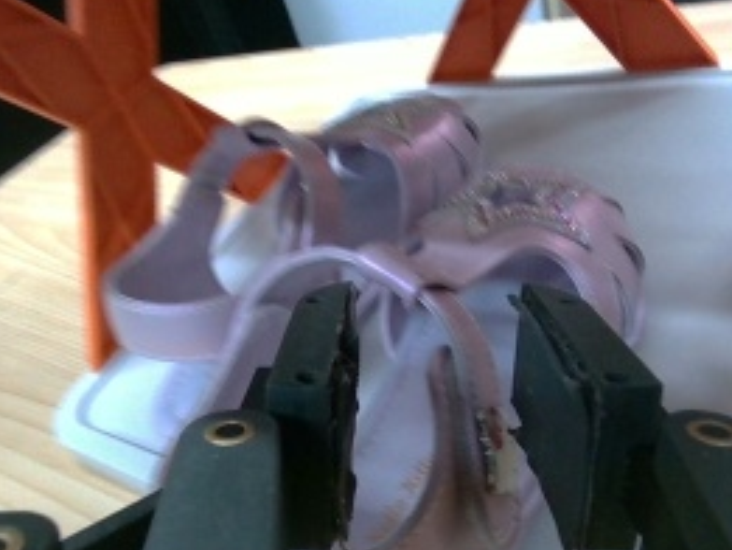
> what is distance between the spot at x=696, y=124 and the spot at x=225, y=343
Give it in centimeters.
about 20.2 cm
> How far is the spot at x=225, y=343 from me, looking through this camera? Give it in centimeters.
about 16.3 cm
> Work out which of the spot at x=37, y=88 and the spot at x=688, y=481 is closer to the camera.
the spot at x=688, y=481
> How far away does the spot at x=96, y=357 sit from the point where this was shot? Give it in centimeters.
about 23.6 cm
